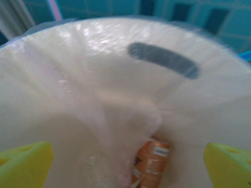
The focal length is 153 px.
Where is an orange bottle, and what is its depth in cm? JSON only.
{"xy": [151, 162], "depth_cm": 27.1}
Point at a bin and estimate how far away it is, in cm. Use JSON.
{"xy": [78, 78], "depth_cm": 20.6}
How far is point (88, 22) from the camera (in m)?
0.158
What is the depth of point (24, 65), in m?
0.157
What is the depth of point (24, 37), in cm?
14.4
